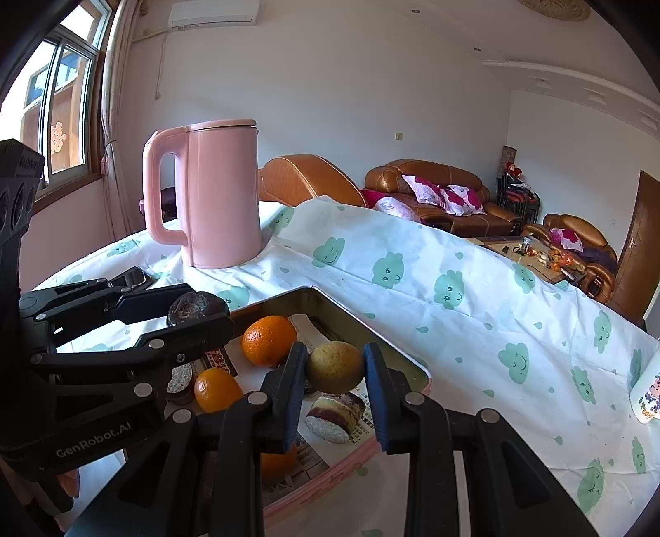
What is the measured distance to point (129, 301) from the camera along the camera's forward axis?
0.364 ft

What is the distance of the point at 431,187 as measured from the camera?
2284 millimetres

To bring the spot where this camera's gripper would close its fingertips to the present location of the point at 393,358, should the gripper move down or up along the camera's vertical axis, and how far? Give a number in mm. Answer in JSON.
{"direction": "down", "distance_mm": 20}

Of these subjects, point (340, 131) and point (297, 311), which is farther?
point (340, 131)

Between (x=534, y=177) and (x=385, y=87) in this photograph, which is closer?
(x=385, y=87)

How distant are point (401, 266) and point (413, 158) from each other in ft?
9.634

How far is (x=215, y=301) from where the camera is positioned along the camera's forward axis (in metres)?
0.137

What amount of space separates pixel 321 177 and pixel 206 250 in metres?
1.041

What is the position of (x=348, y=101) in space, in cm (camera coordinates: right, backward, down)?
(15.3, -206.9, -184.6)

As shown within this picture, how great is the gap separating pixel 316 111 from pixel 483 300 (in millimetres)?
2417

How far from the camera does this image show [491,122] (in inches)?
113.80

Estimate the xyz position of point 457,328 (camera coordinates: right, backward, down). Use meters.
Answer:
(0.149, -0.276, 0.052)

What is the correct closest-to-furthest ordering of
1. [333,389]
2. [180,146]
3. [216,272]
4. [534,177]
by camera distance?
[333,389], [180,146], [216,272], [534,177]

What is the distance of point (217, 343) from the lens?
12.0 cm

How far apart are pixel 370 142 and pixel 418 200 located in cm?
87.7

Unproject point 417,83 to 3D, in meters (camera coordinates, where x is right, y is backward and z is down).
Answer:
(1.009, -2.195, -2.399)

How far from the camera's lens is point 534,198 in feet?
9.475

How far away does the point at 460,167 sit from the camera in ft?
10.062

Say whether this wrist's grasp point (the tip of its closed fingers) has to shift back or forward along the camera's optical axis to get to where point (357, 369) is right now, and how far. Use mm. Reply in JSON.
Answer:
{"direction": "back", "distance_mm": 22}

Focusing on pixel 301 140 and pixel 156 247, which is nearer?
pixel 156 247

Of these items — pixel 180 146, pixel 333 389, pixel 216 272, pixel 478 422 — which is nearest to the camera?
pixel 478 422

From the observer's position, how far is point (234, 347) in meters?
0.210

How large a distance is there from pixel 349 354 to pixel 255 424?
53mm

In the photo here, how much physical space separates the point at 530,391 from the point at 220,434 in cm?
28.4

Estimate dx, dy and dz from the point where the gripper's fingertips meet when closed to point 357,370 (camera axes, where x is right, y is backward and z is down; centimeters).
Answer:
(1.0, 2.2, 0.2)

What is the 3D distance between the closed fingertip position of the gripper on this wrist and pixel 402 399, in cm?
5.6

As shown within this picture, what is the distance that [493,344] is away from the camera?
255 mm
